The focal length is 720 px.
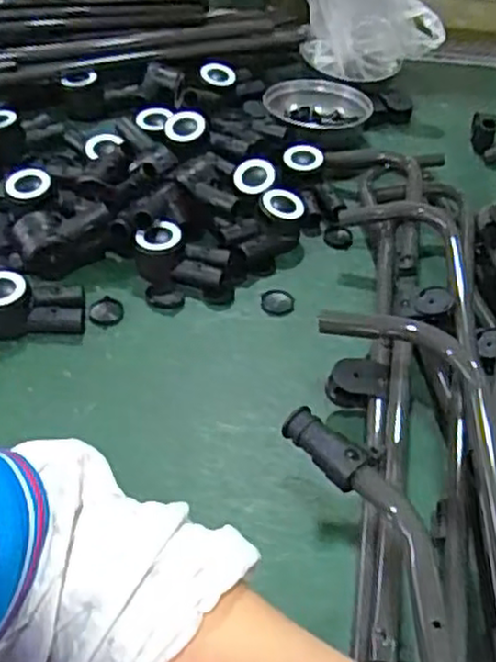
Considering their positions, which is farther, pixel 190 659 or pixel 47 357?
pixel 47 357

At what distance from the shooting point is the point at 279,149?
3.021 feet

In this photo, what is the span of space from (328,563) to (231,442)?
14.7 cm

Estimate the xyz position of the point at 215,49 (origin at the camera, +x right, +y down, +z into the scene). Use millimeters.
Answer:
(-46, -415, 1079)

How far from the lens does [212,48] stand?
107.5 cm

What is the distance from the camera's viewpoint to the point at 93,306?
2.556 ft

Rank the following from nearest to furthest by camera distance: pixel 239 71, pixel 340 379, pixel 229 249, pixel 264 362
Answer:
pixel 340 379
pixel 264 362
pixel 229 249
pixel 239 71

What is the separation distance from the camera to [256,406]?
687 millimetres

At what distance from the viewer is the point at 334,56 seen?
3.568ft

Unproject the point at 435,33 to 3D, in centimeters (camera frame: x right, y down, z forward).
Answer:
(26.4, -41.6, 100.4)

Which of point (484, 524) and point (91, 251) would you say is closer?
point (484, 524)

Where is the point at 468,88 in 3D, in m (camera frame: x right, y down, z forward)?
(0.348, -0.381, 1.120)

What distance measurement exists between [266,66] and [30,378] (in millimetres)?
657

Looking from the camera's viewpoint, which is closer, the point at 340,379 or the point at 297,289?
the point at 340,379

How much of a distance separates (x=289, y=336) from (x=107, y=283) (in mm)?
210

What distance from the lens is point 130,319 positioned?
772 millimetres

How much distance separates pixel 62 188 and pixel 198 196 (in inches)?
6.44

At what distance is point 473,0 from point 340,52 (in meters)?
0.349

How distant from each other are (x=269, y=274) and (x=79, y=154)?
1.026 ft

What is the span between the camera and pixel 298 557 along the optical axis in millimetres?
579

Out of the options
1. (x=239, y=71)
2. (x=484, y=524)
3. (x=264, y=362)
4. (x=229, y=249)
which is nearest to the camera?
(x=484, y=524)

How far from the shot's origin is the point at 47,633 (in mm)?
322

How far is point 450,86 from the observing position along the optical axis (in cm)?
111.2
